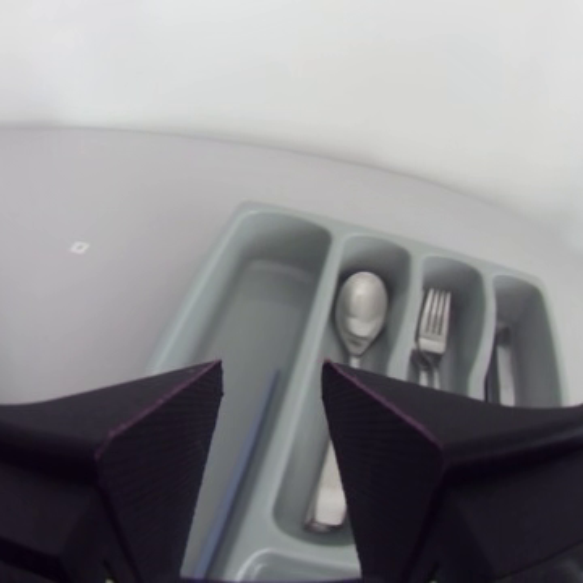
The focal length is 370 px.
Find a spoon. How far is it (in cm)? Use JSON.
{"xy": [361, 305], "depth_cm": 28.3}
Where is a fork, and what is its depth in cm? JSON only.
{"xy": [433, 323], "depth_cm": 28.7}
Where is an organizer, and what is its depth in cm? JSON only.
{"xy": [253, 321], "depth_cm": 29.1}
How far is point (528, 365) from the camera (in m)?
0.249
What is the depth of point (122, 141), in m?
0.510
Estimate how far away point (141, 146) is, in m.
0.500
